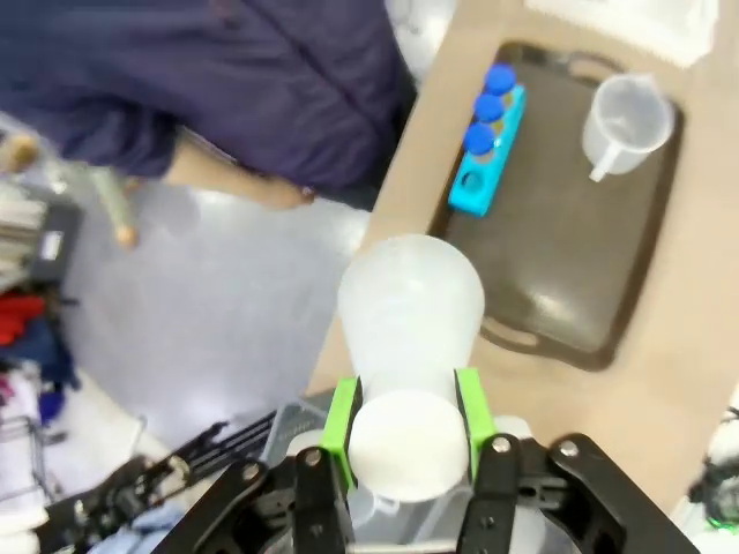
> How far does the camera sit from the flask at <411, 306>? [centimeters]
Around 17.2 centimeters.
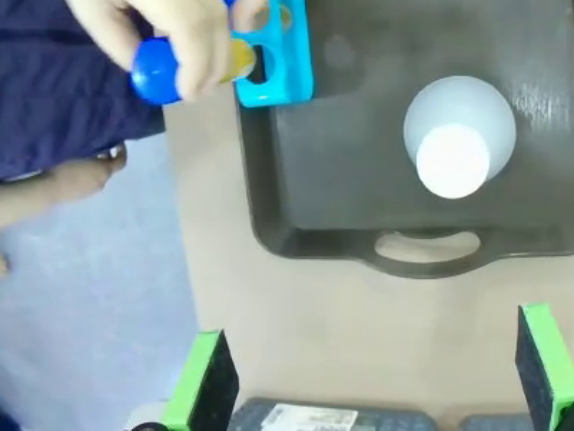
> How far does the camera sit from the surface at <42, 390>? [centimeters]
Around 214.5 centimeters.
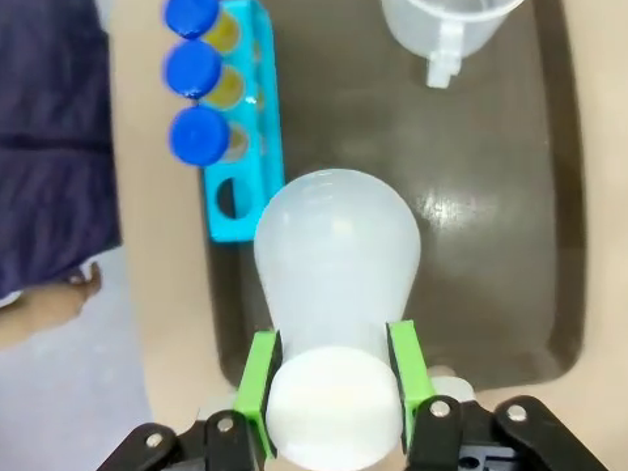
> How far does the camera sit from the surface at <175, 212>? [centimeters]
Around 38.6 centimeters.
